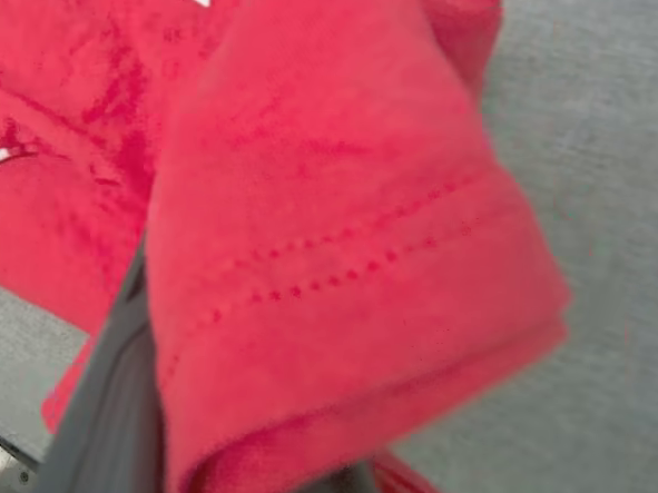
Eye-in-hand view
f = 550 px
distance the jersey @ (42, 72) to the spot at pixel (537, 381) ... 17.4 cm
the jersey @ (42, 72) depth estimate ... 16.6 cm
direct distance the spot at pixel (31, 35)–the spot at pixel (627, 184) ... 18.1 cm
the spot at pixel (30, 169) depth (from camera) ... 17.9 cm
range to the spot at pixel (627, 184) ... 15.2 cm
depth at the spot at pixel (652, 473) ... 15.6 cm
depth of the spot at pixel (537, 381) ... 15.8 cm
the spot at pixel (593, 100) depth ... 15.1 cm
